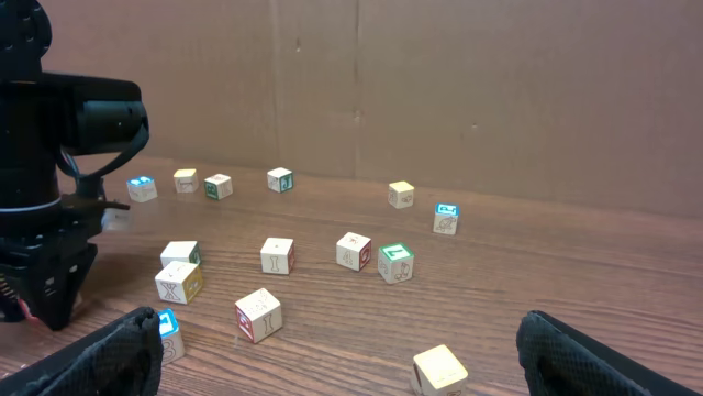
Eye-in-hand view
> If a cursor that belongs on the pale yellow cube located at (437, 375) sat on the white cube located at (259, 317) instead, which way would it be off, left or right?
left
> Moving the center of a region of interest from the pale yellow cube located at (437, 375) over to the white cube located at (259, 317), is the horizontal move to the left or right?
left
